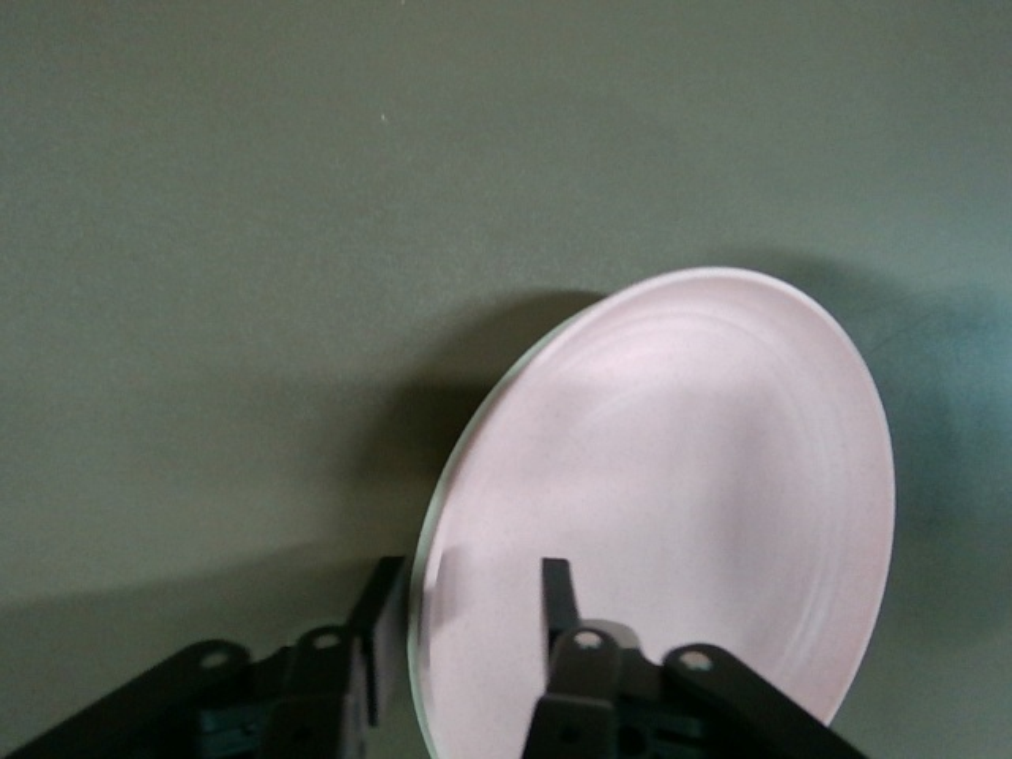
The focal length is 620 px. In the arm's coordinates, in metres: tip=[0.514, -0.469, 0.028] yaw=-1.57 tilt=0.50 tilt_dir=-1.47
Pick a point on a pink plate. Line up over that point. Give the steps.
Pink plate: pixel (687, 443)
Going straight down, the gripper lands at: (468, 614)
Gap right in the picture ≈ 0.078 m
Gap up in the picture ≈ 0.041 m
Picture right, in the arm's axes = (cos(yaw), sin(yaw)) = (cos(-1.57), sin(-1.57)) = (0.001, -1.000)
Picture up, in the arm's axes = (-sin(yaw), cos(yaw)) = (1.000, 0.001)
Move = gap right · picture right + gap up · picture up = 0.078 · (0.001, -1.000) + 0.041 · (1.000, 0.001) = (0.041, -0.078) m
New position = tip + move = (0.514, -0.469) + (0.041, -0.078) = (0.555, -0.547) m
Length of the move = √(0.041² + (-0.078)²) = 0.088 m
Lined up already (within 0.02 m)? 0.088 ≥ 0.02, so no
